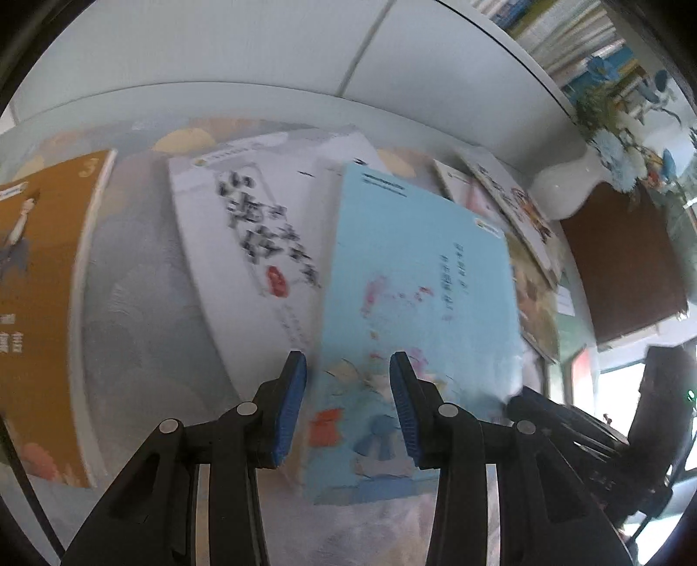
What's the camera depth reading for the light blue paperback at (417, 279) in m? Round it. 0.17 m
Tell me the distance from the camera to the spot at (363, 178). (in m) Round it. 0.19 m
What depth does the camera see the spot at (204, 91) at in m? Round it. 0.20 m
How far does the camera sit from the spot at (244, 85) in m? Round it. 0.23 m
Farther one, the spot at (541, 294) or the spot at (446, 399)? the spot at (541, 294)
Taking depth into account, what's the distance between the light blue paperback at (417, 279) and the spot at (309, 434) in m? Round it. 0.11 m
